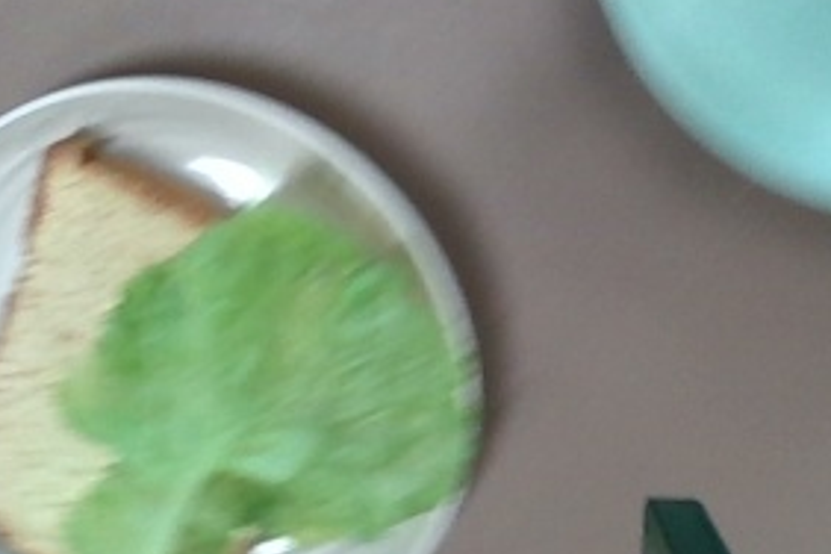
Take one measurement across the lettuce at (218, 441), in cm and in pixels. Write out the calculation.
Physical size: about 13.7 cm
Endpoints: (70, 550), (420, 294)
Apparent size = sqrt((420 - 70)^2 + (550 - 294)^2) = 434 px
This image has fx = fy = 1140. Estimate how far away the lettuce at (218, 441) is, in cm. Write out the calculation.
Distance from the camera = focal length * physical size / apparent size = 1140 * 13.7 / 434 = 36.0 cm
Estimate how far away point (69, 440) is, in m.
0.369
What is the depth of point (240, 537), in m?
0.360
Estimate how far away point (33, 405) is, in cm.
37.1
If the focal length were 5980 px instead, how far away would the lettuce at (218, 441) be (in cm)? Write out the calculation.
Distance from the camera = focal length * physical size / apparent size = 5980 * 13.7 / 434 = 188.8 cm
